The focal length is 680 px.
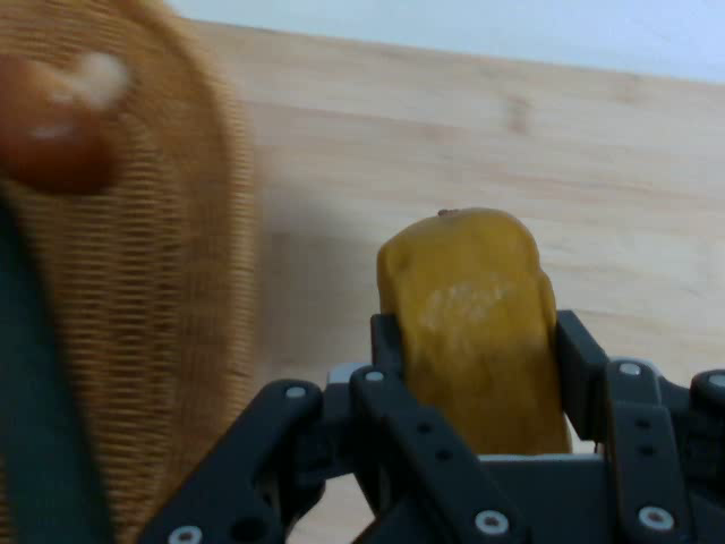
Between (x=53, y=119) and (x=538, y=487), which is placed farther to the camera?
(x=53, y=119)

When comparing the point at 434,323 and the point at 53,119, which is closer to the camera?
the point at 434,323

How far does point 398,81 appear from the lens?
0.39 meters

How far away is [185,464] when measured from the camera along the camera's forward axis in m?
0.33

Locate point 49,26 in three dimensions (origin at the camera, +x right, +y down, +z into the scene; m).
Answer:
(-0.164, -0.128, 0.360)

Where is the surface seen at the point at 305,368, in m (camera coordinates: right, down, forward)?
(-0.029, 0.050, 0.347)

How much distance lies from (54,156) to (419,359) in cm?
22.2

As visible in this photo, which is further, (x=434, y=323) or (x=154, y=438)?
(x=154, y=438)

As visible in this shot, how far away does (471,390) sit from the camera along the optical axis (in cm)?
17.0

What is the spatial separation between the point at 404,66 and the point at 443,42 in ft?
0.09

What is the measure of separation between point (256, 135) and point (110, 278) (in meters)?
0.11

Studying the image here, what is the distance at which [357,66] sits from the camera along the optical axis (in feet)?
1.27

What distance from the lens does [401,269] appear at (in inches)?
7.39

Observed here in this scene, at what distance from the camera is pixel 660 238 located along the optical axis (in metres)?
0.36

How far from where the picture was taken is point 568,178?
372 millimetres

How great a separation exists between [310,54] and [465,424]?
0.902 feet

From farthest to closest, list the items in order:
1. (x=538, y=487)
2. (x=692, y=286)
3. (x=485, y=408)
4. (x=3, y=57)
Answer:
(x=692, y=286)
(x=3, y=57)
(x=485, y=408)
(x=538, y=487)

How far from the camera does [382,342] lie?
175mm

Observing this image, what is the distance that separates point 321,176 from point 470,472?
0.28 m

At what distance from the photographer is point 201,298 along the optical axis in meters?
0.33

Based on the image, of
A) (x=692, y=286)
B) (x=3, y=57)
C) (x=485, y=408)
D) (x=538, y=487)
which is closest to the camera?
(x=538, y=487)

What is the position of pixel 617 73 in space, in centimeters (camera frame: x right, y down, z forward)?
(14.3, -11.2, 38.9)
